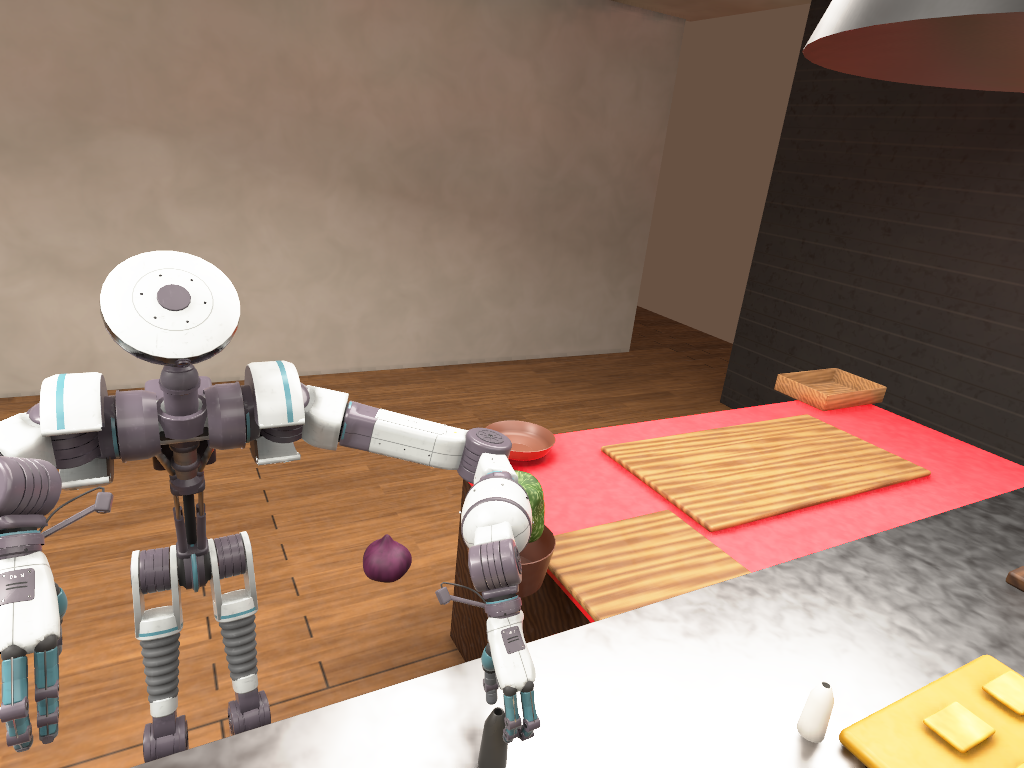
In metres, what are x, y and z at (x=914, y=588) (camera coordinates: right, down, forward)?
(1.118, 0.568, 1.788)

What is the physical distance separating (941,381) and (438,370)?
12.591 feet

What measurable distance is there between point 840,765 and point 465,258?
497.0 centimetres

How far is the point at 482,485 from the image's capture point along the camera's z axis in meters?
1.297

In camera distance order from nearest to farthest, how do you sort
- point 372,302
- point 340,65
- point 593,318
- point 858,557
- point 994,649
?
1. point 994,649
2. point 858,557
3. point 340,65
4. point 372,302
5. point 593,318

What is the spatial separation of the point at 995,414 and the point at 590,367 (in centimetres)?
331.0

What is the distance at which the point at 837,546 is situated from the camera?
1.953 m

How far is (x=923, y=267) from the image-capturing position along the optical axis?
4176 mm

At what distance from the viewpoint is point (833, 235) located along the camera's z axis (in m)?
4.709

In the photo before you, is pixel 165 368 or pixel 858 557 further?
pixel 858 557

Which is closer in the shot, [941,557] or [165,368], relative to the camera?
[165,368]

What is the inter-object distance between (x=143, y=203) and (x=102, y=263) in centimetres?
50.3

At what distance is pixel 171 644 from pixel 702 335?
7310mm

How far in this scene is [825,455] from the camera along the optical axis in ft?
8.857

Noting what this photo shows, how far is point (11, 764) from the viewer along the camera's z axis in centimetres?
202.9

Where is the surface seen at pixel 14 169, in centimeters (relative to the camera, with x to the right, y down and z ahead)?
(-312.7, -134.8, 404.8)

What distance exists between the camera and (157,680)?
158.2cm

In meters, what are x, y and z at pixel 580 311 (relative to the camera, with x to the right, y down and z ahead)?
(0.694, -0.735, 6.528)

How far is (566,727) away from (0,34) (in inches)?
191.83

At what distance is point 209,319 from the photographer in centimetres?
127.5

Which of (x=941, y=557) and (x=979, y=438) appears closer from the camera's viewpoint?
(x=941, y=557)

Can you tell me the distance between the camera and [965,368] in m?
4.007

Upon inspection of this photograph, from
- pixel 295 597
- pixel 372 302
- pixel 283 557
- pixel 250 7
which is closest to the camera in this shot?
pixel 295 597
